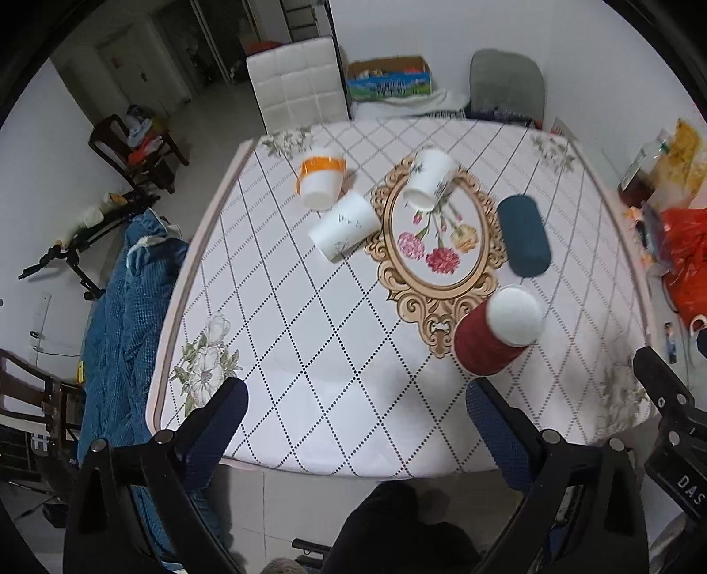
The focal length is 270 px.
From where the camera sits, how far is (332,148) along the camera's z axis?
0.499m

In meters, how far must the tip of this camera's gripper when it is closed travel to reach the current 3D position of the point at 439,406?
0.204

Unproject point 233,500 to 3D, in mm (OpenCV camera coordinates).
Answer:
(-527, 870, 829)

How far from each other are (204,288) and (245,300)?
9.5 centimetres

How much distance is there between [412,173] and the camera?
37.0cm

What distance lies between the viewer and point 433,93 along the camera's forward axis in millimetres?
828

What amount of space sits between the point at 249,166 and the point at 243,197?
0.346 ft

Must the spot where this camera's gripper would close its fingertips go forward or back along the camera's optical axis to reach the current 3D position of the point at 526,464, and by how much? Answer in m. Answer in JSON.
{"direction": "back", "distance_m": 0.075}

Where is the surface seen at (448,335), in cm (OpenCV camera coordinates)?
(11.5, 4.6, 31.9)

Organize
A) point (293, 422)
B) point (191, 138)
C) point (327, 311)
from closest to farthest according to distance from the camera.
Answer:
point (293, 422)
point (327, 311)
point (191, 138)

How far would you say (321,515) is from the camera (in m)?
0.783

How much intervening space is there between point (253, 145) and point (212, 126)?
2.441m

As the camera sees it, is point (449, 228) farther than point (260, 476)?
No

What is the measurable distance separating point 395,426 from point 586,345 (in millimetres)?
295

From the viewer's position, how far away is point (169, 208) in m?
1.626

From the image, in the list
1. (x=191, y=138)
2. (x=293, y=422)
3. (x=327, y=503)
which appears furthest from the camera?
(x=191, y=138)

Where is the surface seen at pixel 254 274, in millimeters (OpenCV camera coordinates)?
(-162, -38, 408)

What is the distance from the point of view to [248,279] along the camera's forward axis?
407 mm

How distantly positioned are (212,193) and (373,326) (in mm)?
1780

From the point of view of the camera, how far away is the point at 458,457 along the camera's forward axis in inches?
10.13

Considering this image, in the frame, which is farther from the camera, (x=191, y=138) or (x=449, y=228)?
(x=191, y=138)

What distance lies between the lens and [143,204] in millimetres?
1602

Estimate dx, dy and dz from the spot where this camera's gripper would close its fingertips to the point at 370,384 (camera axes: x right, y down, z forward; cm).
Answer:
(1.8, 7.0, 18.5)

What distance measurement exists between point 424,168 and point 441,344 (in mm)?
253

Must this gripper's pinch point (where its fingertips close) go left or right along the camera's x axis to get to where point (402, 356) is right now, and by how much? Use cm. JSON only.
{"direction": "right", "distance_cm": 5.6}

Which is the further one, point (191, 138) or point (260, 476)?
point (191, 138)

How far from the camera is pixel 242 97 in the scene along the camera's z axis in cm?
233.0
